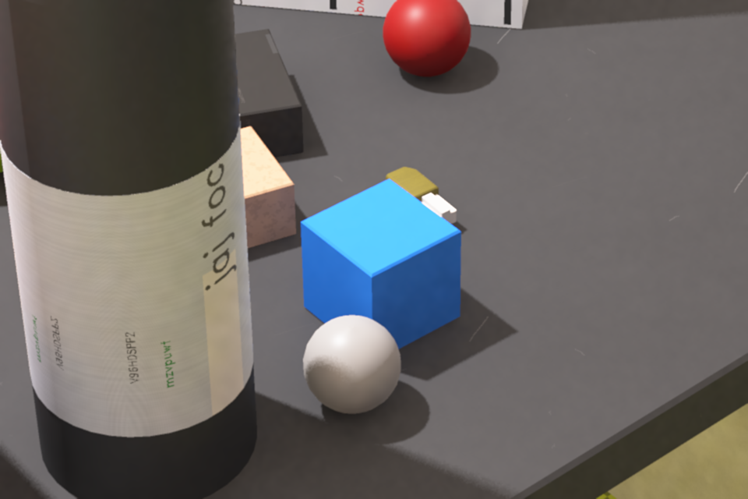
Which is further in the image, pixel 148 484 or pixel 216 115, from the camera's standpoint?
pixel 148 484

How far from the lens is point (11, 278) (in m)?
1.07

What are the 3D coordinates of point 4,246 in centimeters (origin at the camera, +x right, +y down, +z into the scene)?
(-16.5, -0.1, 108.5)

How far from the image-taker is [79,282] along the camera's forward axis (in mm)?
884

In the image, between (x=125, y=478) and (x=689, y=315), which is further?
(x=689, y=315)

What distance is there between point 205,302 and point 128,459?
77 millimetres

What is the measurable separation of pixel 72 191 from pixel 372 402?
18.1 centimetres

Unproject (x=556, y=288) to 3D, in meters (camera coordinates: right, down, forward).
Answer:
(0.080, 0.017, 1.058)

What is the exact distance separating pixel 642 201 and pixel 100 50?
0.36 metres

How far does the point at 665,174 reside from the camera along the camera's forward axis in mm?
1122

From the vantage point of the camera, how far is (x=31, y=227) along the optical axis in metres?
0.88

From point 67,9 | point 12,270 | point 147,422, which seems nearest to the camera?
point 67,9

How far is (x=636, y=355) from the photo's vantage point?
1.02 m

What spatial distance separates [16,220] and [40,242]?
1.6 centimetres

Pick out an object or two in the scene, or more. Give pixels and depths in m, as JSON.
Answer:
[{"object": "cube", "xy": [382, 263], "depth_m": 0.996}]

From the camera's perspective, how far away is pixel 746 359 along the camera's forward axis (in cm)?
102.2

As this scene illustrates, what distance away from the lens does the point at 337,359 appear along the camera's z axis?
0.97m

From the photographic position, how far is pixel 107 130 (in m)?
0.84
